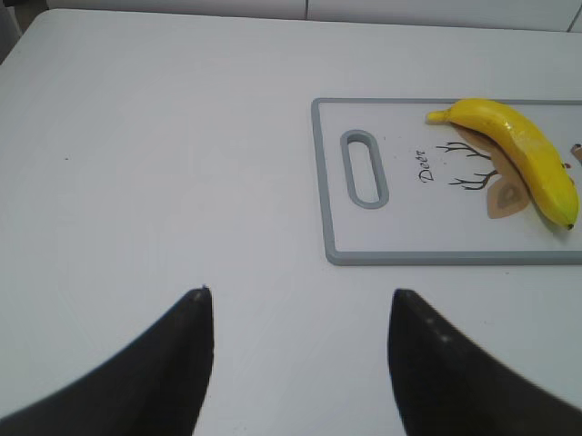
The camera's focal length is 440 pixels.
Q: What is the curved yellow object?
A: The curved yellow object appears to be a banana, possibly an artificial one.
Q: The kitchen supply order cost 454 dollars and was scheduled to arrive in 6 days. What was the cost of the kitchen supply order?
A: The kitchen supply order cost 454 dollars.
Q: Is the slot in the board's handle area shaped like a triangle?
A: No, the slot is elongated with rounded ends rather than triangular.
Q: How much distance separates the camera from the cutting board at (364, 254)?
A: The depth is 393 mm.
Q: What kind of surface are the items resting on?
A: The items are resting on a smooth, white, table-like surface.
